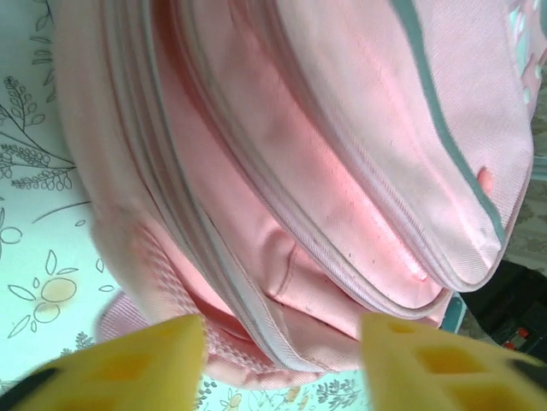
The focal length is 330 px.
**Estimate depth: the surface at (69, 281).**
About 0.142 m from the camera.

**what's the gap in depth from the surface at (108, 348) to the surface at (2, 101)**
It's 0.043 m farther away.

**I need to know which of the surface at (61, 183) and the surface at (495, 86) is farther from the camera.**
Probably the surface at (495, 86).

